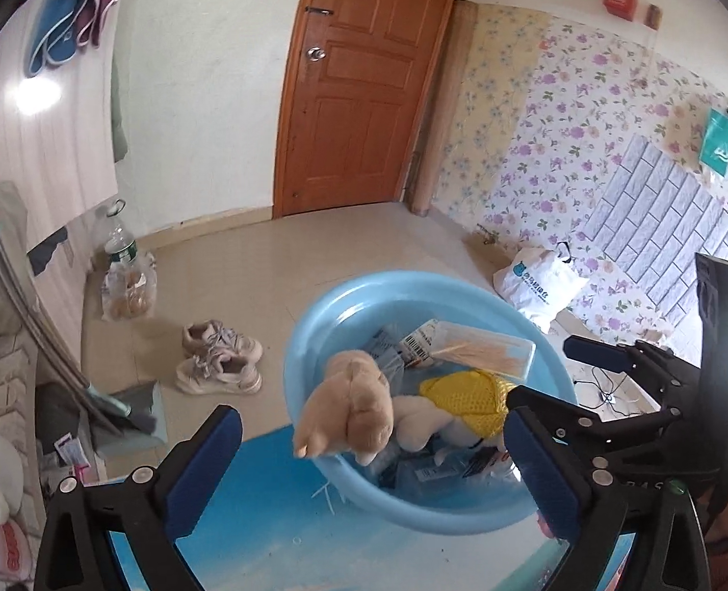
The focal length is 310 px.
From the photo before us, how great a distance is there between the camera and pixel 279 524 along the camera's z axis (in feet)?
0.64

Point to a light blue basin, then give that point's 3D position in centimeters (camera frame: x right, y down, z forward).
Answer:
(421, 512), at (3.2, 12.2, 14.3)

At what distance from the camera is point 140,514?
0.04 metres

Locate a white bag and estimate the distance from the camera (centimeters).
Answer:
(538, 288), 121.6 centimeters

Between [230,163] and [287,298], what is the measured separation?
70.6 cm

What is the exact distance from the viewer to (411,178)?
1.91 m

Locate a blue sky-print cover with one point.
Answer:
[319,563]

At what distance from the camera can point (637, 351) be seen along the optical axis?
0.15m

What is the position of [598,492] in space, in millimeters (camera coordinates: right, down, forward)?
(59, 49, 50)

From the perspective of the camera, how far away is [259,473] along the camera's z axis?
0.23 meters

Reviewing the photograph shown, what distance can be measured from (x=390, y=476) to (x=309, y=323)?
0.14 metres

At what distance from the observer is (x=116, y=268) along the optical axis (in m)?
0.99

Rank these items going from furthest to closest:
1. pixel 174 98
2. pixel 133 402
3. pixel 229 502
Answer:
pixel 174 98 > pixel 133 402 > pixel 229 502

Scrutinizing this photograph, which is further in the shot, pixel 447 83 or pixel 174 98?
pixel 447 83

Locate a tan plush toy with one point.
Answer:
(349,410)

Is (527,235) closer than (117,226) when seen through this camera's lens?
No

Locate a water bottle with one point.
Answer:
[120, 252]

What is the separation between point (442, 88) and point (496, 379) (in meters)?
1.81

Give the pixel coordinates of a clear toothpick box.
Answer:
[487, 352]

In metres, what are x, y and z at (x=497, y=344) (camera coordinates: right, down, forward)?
(0.111, 0.039, 0.241)

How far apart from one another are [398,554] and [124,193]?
1488 mm

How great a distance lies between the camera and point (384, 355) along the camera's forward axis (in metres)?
0.27

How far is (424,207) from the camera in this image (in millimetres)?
1895
